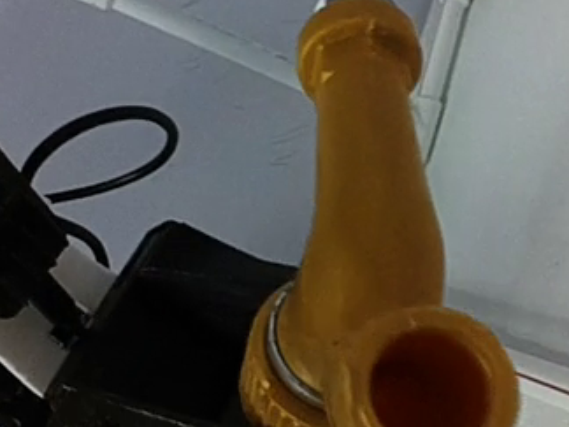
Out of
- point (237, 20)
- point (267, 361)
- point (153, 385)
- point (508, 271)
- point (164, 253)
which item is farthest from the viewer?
point (237, 20)

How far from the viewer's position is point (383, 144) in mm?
113

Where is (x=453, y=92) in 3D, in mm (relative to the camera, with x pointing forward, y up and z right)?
(609, 126, 178)

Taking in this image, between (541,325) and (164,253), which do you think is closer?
(164,253)

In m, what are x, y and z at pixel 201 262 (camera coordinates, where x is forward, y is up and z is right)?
(0.199, -0.016, -0.028)

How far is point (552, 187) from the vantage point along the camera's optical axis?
421 mm

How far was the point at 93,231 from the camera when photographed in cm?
67.9

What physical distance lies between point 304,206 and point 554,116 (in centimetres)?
36.8

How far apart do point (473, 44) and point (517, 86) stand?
117 millimetres

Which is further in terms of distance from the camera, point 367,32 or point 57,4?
point 57,4

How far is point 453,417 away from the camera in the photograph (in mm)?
80

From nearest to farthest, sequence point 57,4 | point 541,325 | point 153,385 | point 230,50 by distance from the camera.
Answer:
point 153,385 → point 541,325 → point 230,50 → point 57,4

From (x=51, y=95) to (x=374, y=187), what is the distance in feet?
2.060

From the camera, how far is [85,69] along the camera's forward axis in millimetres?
660

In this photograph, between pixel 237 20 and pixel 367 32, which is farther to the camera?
pixel 237 20

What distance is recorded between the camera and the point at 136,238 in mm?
692

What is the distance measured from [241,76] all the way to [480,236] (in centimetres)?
35.9

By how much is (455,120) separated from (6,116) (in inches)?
19.50

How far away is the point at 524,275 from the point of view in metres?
0.425

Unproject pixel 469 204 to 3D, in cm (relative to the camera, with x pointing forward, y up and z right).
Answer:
(52.0, 0.6, 16.4)

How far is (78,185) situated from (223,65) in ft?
0.727

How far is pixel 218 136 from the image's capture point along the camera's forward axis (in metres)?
0.712

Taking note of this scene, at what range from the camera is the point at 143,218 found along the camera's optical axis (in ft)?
2.279
